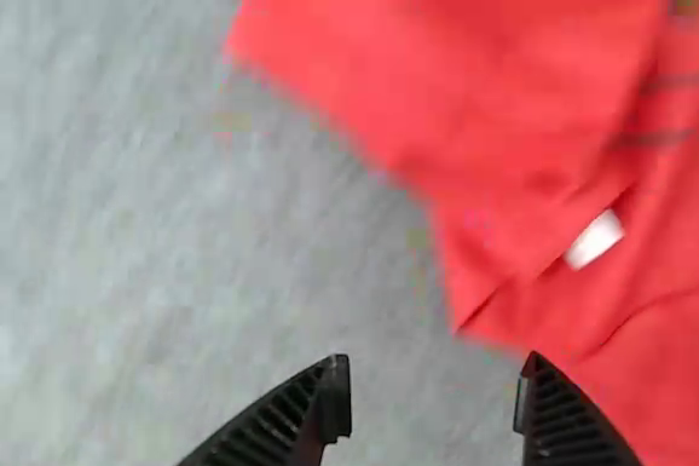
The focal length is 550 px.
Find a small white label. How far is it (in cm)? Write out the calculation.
Location: (594, 237)
Opposite edges: (567, 264), (618, 220)
Span in the image = √((618 - 567)² + (264 - 220)²) = 67 px
True span ≈ 2.8 cm
Distance = focal length × true span / span in the image = 550 × 2.8 / 67 = 23.0 cm
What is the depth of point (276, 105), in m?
0.233
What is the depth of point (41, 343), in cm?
22.9
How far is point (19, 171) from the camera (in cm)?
23.2
